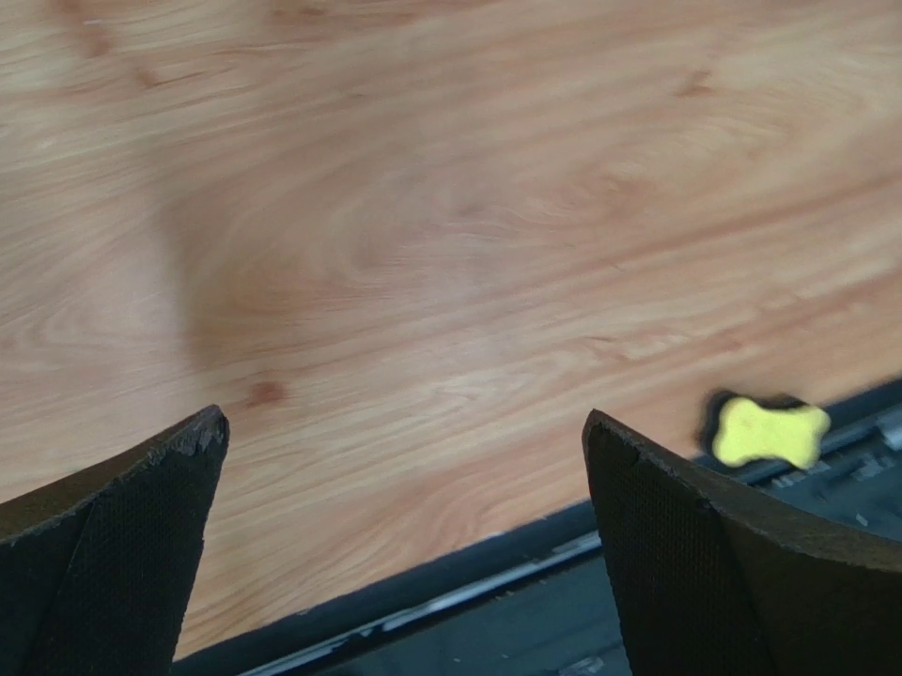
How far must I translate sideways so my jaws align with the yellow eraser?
right 8 in
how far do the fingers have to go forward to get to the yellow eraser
4 in
